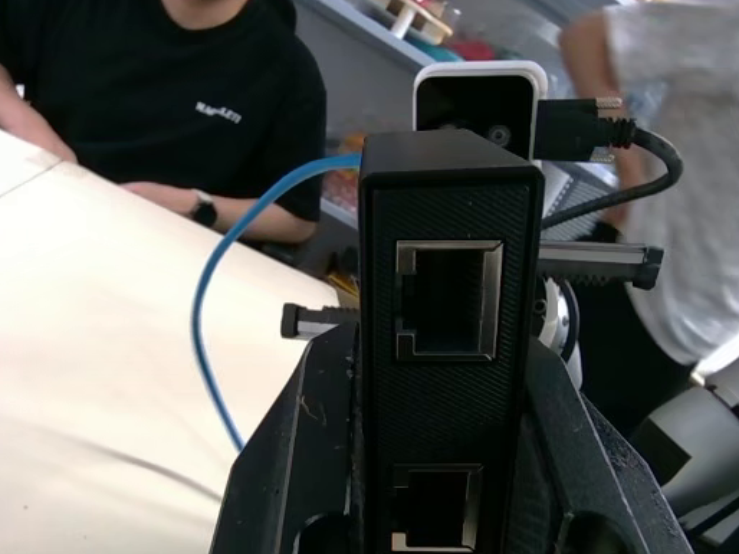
extra depth of the surface at (263, 146) over the surface at (467, 186) ... 84.0 cm.
measured depth of the surface at (364, 466) ... 7.2 cm.
camera-nearest of the surface at (387, 2) and the surface at (71, 498) ... The surface at (71, 498).
the surface at (426, 53)/the surface at (49, 510) closer to camera ... The surface at (49, 510).
distance between the surface at (387, 2) and the surface at (467, 186) ... 169.1 cm.
